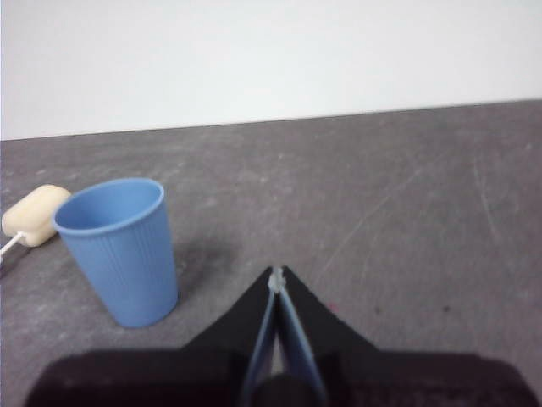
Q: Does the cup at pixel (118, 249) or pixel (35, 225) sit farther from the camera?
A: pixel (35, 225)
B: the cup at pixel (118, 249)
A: A
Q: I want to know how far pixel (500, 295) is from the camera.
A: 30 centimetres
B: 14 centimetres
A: A
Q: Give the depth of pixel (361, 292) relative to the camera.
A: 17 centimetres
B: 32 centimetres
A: B
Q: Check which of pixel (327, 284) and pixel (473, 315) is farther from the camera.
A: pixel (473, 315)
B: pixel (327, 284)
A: B
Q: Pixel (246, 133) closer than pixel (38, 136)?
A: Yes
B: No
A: A
